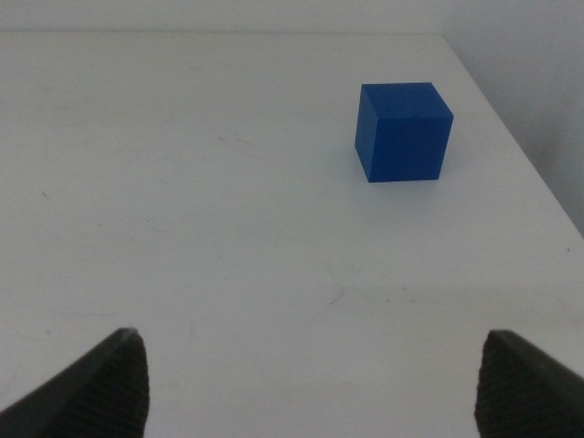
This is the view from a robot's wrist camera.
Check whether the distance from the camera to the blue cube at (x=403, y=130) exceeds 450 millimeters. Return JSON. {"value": false}
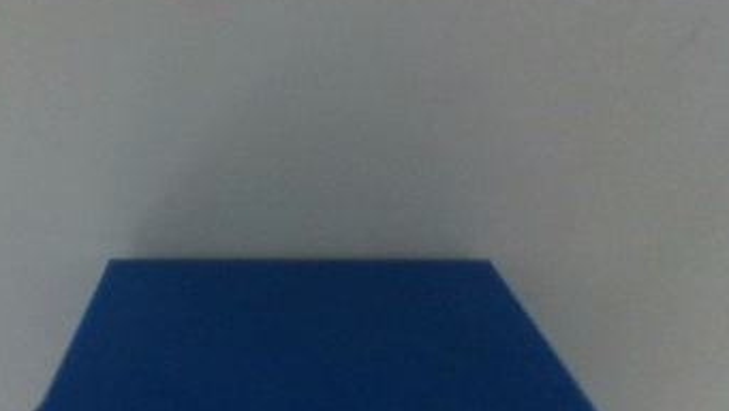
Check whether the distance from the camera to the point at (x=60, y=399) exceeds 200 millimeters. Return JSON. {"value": false}
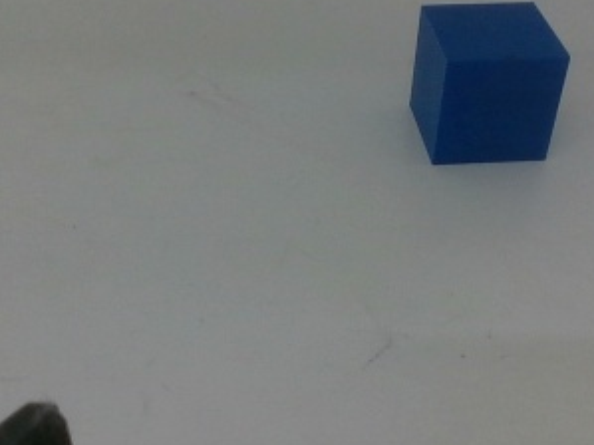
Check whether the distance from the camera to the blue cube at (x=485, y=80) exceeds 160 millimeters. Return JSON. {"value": true}
